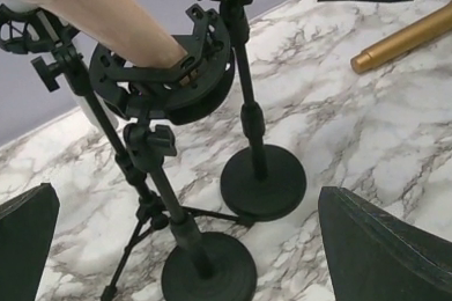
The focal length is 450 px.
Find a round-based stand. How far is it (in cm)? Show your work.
Location: (209, 281)
Opposite edges: (162, 279), (257, 279)
Size in pixels = 257 - 162 = 95 px
Actual size ≈ 10.8 cm
Distance = focal length * actual size / size in pixels = 450 * 10.8 / 95 = 51.2 cm
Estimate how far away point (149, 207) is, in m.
0.513
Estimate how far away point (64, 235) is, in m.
0.592
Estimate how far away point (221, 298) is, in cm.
49.2
